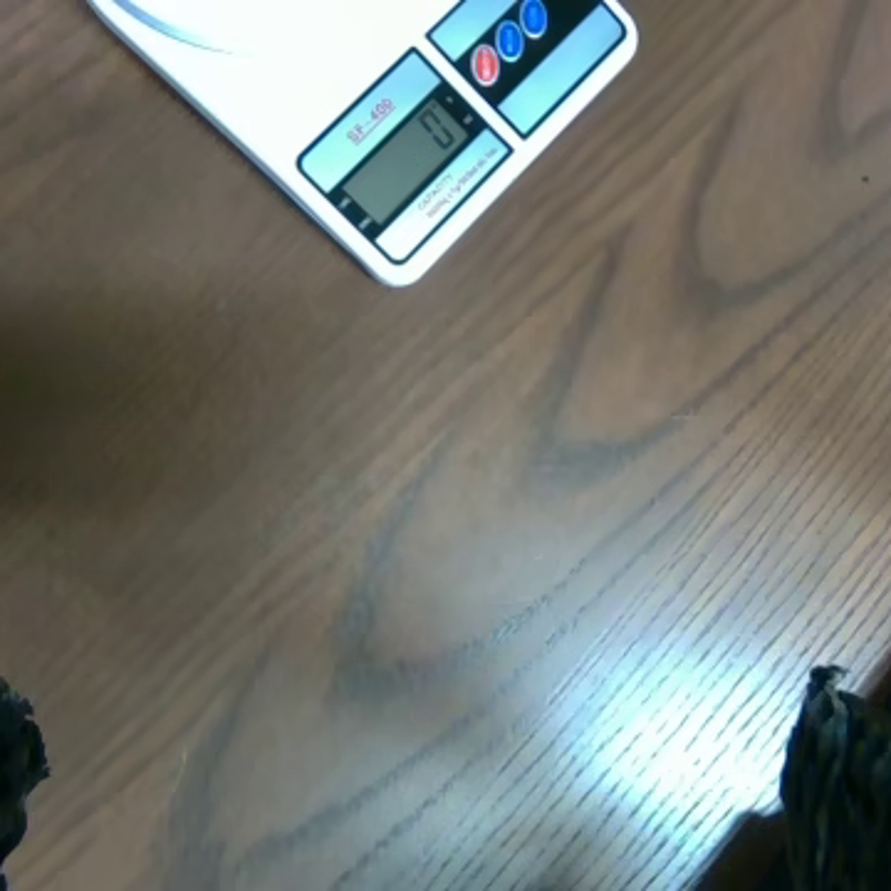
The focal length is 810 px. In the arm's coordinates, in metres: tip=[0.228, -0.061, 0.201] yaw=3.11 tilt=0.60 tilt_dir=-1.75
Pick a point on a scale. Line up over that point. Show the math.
Scale: at (394, 100)
Where the gripper would land: (361, 610)
Error right in the picture ≈ 0.009 m
Error up in the picture ≈ 0.192 m
Picture right, in the arm's axes = (cos(yaw), sin(yaw)) = (cos(3.11), sin(3.11)) = (-1.000, 0.032)
Picture up, in the arm's axes = (-sin(yaw), cos(yaw)) = (-0.032, -1.000)
Move = error right × picture right + error up × picture up = 0.009 × (-1.000, 0.032) + 0.192 × (-0.032, -1.000) = (-0.015, -0.192) m
Goal = tip + move = (0.228, -0.061) + (-0.015, -0.192) = (0.213, -0.253) m
Distance to move = √((-0.015)² + (-0.192)²) = 0.193 m
Lined up before moving (within 0.02 m)? 0.193 ≥ 0.02, so no
